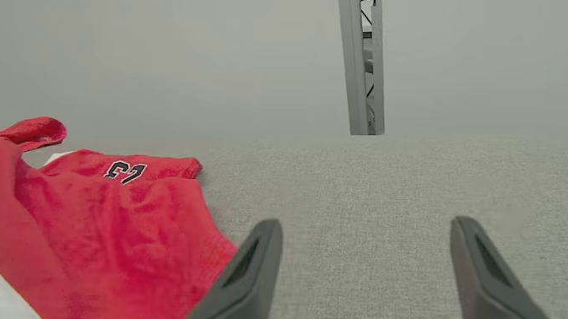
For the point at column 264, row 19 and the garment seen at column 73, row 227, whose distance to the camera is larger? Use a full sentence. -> Of the point at column 264, row 19 and the garment seen at column 73, row 227, the more distant from the viewpoint is the point at column 264, row 19.
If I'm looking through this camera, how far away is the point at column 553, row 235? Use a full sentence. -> The point at column 553, row 235 appears at a camera distance of 252 mm.
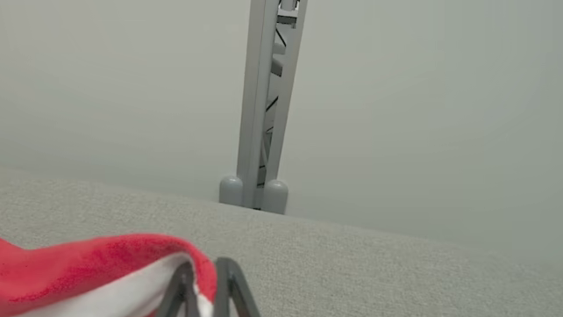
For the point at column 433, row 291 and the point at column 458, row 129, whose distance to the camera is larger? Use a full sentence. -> Of the point at column 433, row 291 and the point at column 458, row 129, the more distant from the viewpoint is the point at column 458, row 129.
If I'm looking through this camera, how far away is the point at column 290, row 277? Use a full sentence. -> The point at column 290, row 277 appears at a camera distance of 325 mm.
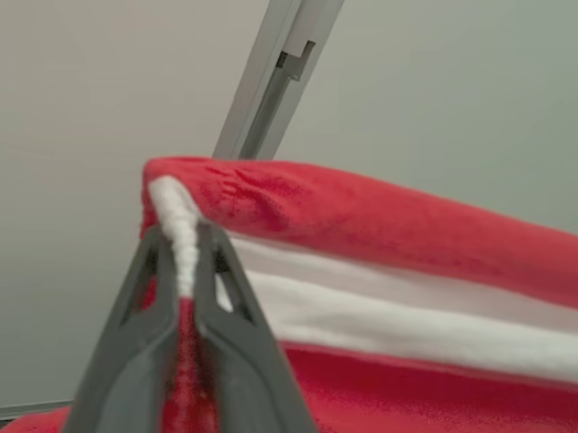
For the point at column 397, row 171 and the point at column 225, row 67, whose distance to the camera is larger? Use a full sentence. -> Of the point at column 397, row 171 and the point at column 225, row 67, the more distant from the viewpoint is the point at column 397, row 171.
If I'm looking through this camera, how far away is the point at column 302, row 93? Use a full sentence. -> The point at column 302, row 93 appears at a camera distance of 461 mm.
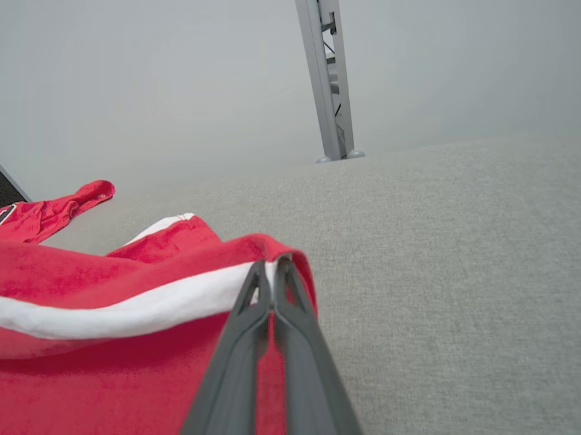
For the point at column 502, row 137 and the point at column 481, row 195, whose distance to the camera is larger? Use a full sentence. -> Of the point at column 502, row 137 and the point at column 481, row 195, the more distant from the viewpoint is the point at column 502, row 137.
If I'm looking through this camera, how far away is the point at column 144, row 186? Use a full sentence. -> The point at column 144, row 186 appears at a camera distance of 804 mm.
